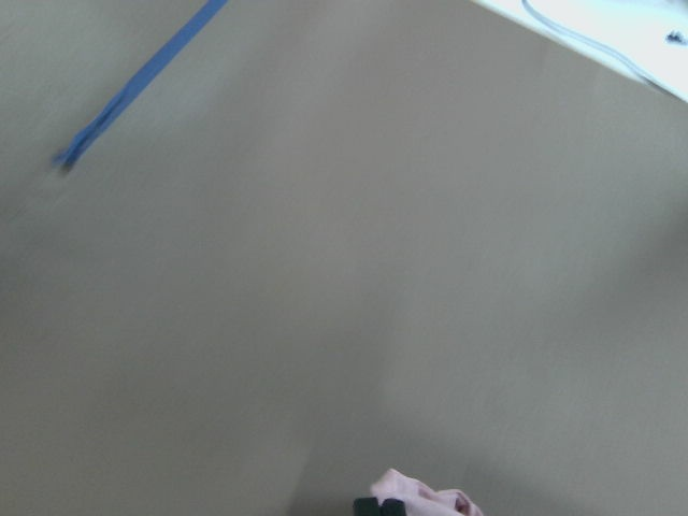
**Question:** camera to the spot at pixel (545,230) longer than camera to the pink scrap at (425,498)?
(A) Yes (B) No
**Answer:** A

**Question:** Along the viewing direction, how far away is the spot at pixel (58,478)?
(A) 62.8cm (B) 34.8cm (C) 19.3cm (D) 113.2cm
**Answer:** C

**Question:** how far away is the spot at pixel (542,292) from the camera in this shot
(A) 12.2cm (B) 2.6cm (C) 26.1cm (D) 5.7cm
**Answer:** C

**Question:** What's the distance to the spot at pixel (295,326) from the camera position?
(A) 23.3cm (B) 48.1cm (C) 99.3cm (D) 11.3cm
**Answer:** A

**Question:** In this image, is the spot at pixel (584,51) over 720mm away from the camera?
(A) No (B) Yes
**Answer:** A

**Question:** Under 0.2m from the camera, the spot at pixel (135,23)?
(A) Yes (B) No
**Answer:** B

